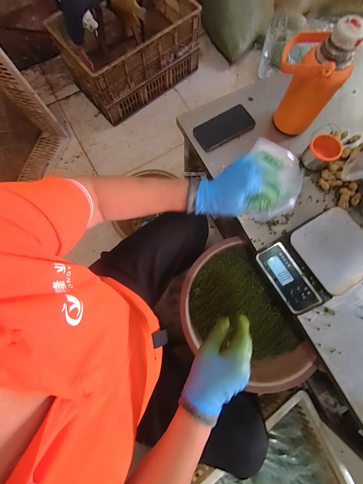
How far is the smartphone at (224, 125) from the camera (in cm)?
52.2
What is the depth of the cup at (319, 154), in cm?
47.6
